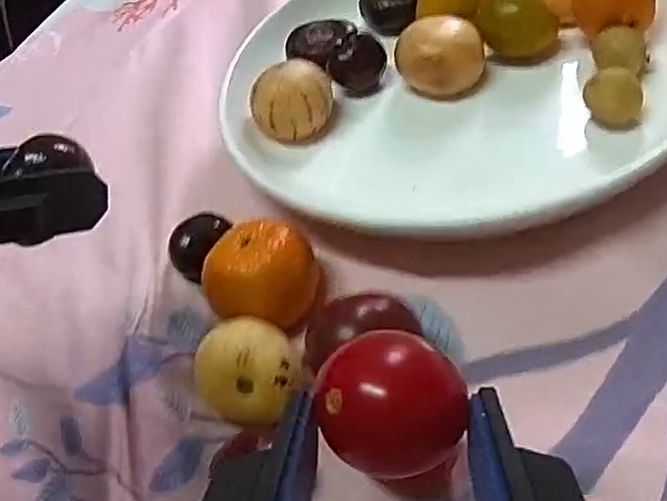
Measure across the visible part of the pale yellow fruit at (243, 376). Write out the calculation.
Actual size ≈ 3.8 cm
Opposite edges: (227, 422), (263, 320)
Size in pixels = √((263 − 227)² + (422 − 320)²) = 108 px
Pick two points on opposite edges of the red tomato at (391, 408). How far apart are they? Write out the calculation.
Actual size ≈ 3.0 cm
Opposite edges: (384, 331), (399, 478)
Size in pixels = √((399 − 384)² + (478 − 331)²) = 148 px
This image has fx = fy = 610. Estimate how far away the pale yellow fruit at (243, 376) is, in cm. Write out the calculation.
Distance = focal length × actual size ÷ size in pixels = 610 × 3.8 ÷ 108 = 21.5 cm
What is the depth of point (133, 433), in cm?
22.6
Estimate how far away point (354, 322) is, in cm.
19.9
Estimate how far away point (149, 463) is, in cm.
21.6
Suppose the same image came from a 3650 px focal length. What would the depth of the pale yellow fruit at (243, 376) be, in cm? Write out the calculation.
Distance = focal length × actual size ÷ size in pixels = 3650 × 3.8 ÷ 108 = 128.4 cm
